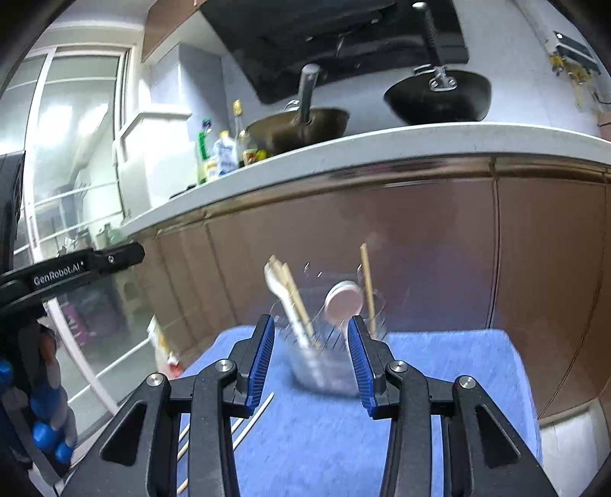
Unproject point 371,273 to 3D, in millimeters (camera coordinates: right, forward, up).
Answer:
(100, 380, -21)

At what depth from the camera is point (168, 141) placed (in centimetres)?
60.7

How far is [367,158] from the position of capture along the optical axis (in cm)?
31.0

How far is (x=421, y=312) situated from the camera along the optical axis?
1.204 ft

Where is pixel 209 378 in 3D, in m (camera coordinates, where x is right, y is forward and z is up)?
(-0.035, 0.067, -0.040)

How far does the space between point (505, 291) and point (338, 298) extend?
29.6cm

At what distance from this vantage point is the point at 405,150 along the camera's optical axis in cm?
28.4

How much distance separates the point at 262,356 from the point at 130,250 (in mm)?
145

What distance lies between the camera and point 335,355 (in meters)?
0.270

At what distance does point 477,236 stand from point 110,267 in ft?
1.410

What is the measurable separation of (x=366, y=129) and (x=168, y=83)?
0.912 meters

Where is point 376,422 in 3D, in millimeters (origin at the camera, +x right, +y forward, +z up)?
(81, 234, -200)

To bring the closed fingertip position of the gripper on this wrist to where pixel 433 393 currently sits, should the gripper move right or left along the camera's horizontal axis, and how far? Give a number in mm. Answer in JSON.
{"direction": "right", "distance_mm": 42}

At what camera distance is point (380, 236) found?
0.353m

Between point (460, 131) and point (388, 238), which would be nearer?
point (460, 131)

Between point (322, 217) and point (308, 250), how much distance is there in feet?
0.214

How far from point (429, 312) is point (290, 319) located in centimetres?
23.5

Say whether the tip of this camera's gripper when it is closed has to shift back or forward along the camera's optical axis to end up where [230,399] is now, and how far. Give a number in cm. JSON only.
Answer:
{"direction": "back", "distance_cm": 6.6}

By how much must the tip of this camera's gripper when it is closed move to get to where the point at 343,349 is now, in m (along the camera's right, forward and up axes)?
(0.038, 0.138, -0.070)

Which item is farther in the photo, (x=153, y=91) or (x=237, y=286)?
(x=153, y=91)

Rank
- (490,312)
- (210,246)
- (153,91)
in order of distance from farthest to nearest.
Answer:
(153,91) → (210,246) → (490,312)

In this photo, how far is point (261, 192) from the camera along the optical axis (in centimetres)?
40.6

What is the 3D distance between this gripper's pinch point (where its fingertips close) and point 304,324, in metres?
0.188

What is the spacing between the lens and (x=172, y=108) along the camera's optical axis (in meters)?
0.584

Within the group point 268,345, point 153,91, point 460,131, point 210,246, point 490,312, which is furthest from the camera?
point 153,91

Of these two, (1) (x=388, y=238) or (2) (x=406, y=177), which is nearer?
(2) (x=406, y=177)

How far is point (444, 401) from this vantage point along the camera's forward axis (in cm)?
6.1
